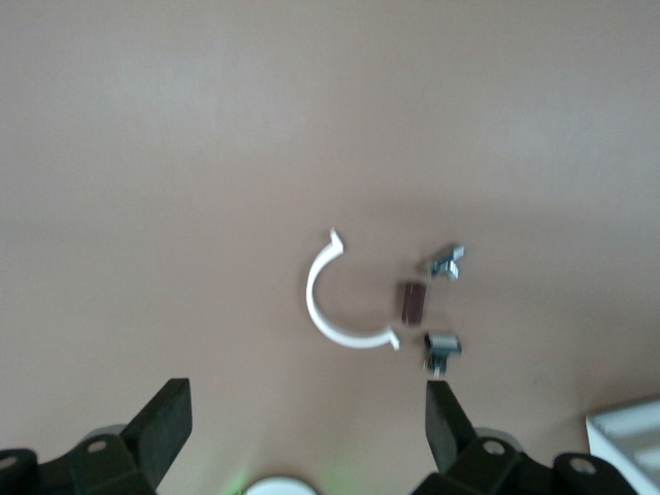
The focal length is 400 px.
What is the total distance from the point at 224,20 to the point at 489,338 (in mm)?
587

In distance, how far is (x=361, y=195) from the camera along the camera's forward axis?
562 millimetres

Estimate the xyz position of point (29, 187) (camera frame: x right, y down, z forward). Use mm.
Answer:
(-422, -90, 550)

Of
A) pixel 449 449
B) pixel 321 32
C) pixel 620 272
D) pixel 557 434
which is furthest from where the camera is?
pixel 557 434

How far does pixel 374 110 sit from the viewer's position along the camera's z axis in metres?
0.532

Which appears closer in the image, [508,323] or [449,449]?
[449,449]

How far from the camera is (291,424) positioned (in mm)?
658

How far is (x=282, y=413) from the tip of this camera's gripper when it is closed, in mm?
532

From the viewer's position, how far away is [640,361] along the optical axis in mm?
643

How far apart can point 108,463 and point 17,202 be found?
61.1cm

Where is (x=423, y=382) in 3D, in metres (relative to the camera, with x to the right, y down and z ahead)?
(0.145, 0.210, 0.642)

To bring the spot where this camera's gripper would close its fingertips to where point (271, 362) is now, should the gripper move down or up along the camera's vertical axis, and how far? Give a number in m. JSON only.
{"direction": "down", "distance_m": 0.111}

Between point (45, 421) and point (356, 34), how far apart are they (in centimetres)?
75.9

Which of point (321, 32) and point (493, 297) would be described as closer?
point (321, 32)

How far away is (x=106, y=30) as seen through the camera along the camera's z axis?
0.500 meters

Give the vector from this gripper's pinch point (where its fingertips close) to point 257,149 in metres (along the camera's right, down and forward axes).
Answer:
(-0.093, -0.202, 0.378)

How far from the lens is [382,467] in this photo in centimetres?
68.5

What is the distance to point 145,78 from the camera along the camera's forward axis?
51.6 cm

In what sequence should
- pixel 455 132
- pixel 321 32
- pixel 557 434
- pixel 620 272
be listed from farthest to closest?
pixel 557 434
pixel 620 272
pixel 455 132
pixel 321 32

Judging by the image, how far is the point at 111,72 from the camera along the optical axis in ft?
1.685

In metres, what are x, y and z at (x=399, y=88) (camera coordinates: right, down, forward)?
(0.087, -0.216, 0.524)

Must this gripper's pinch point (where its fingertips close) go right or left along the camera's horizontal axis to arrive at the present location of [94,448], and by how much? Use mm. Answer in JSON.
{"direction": "left", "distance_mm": 52}

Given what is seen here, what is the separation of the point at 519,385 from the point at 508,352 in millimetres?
65

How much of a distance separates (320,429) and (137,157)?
0.504m

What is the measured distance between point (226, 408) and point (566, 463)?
631 mm

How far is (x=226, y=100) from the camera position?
0.525 m

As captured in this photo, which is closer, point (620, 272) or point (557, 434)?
point (620, 272)
